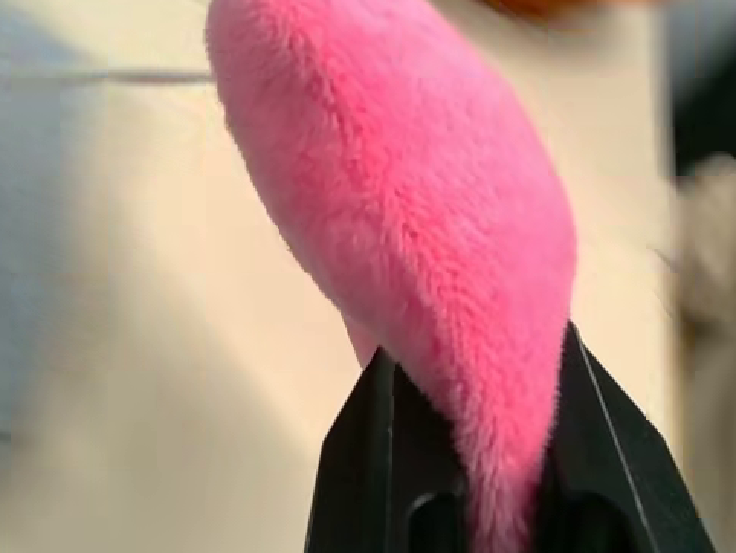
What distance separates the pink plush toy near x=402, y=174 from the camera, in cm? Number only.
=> 5.9
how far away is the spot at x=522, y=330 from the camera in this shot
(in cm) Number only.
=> 6.0
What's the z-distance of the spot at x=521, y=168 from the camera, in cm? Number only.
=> 6.3
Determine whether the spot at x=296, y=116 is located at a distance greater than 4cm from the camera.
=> Yes.
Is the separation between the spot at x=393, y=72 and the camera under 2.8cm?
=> No.
